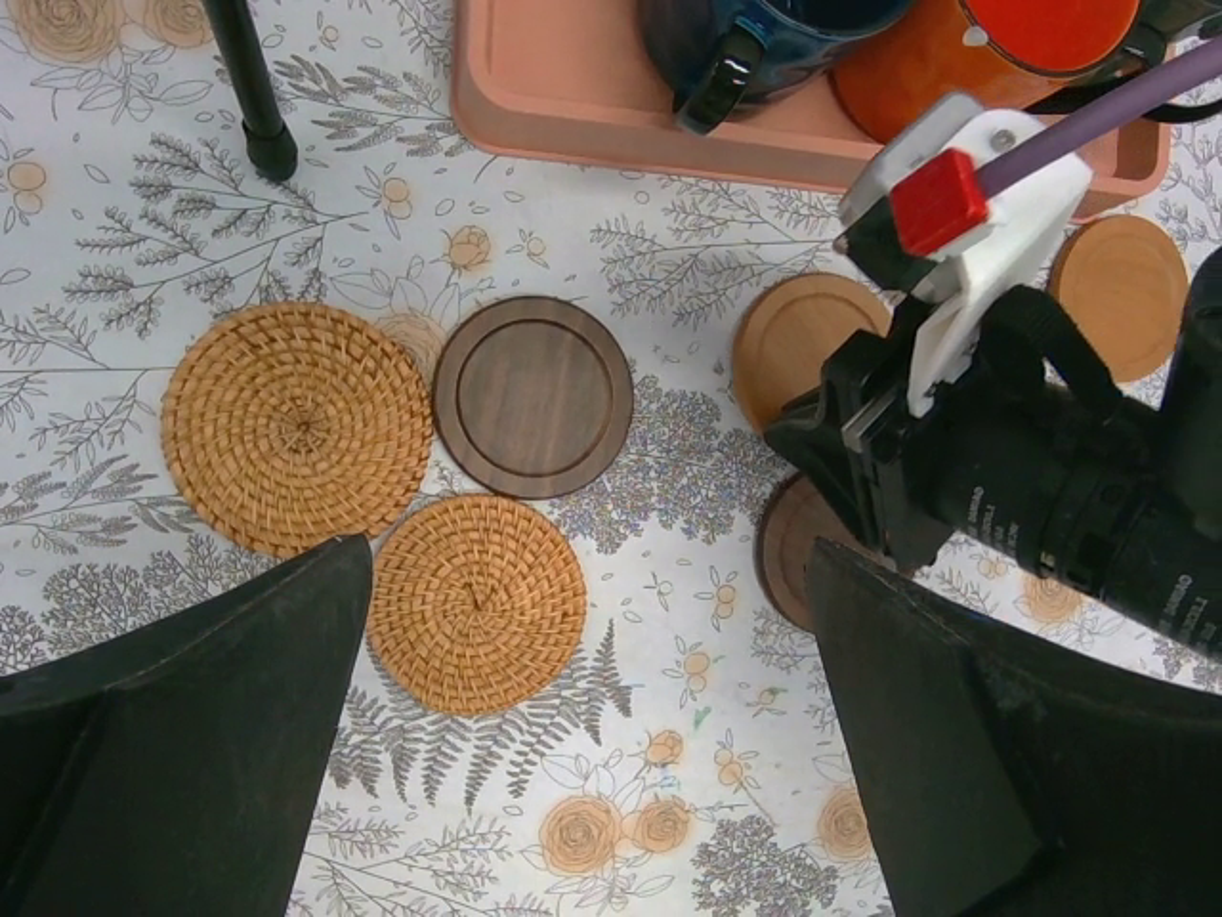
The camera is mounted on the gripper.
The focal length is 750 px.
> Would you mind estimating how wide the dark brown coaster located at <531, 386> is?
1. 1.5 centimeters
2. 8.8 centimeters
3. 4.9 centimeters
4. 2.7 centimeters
2.
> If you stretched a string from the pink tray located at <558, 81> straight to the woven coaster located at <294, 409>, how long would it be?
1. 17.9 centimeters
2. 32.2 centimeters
1.
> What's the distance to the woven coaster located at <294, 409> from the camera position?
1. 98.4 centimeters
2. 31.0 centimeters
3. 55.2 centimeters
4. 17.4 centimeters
2.
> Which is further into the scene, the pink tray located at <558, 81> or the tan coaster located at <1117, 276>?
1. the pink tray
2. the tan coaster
2.
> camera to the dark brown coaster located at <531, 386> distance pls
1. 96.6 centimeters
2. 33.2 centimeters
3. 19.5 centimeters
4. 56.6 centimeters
2.
